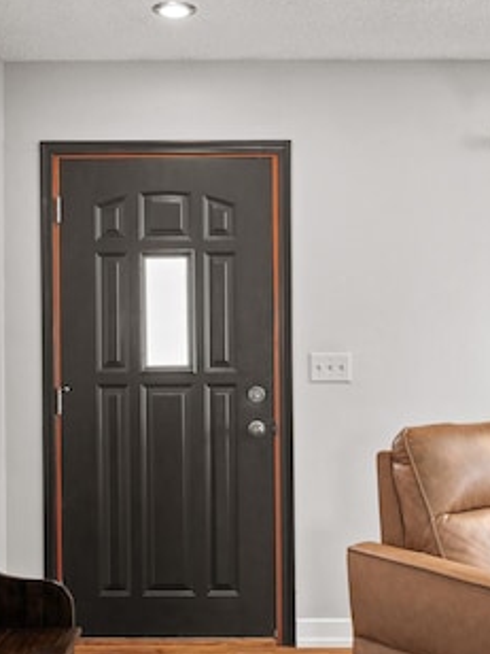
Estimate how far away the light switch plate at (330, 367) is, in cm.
369.7
